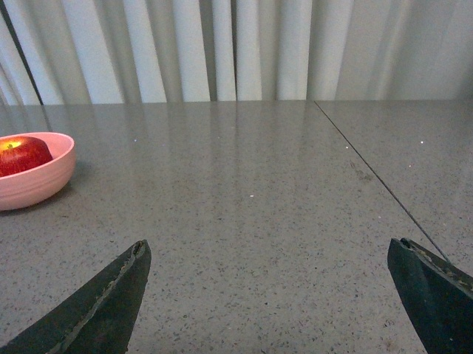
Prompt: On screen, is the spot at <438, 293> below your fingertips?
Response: Yes.

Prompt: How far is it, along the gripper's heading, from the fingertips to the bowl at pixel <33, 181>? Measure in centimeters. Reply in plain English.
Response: To be level with the bowl at pixel <33, 181>, the gripper must still advance 19.1 centimetres.

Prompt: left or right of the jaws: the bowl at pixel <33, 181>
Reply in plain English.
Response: The bowl at pixel <33, 181> lies to the gripper's left.

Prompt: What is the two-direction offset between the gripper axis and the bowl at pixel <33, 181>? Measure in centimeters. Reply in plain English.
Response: To line the gripper up with the bowl at pixel <33, 181> in its own frame, it should move 22.4 centimetres left and 8.6 centimetres down.

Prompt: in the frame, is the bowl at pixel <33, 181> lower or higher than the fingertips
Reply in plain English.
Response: In the frame, the bowl at pixel <33, 181> appears higher than the fingertips.

